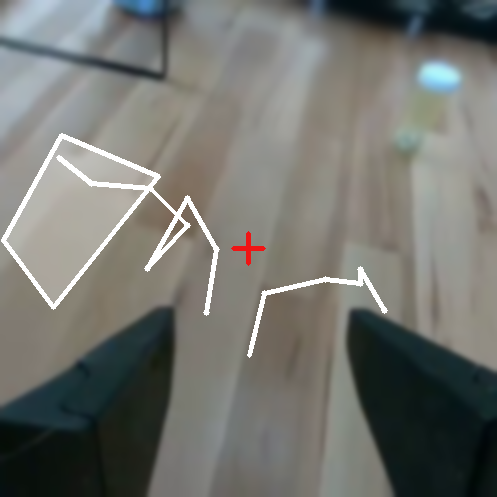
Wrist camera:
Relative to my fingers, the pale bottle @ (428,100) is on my right.
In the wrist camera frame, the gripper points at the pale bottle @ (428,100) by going up.
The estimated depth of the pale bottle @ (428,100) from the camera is 30.3 cm.
